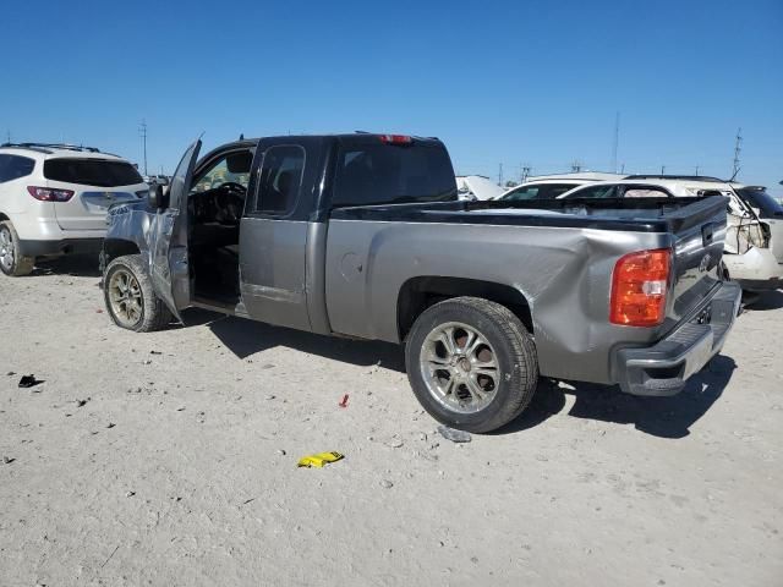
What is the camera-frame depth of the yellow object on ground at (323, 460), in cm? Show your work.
Edge pixels: (297, 465), (344, 455)
True size parallel to the image plane ≈ 27.4 cm
Size in pixels = sqrt((344 - 297)^2 + (465 - 455)^2) = 48 px
Focal length ≈ 610 px
Distance = focal length * true size / size in pixels = 610 * 27.4 / 48 = 348.2 cm
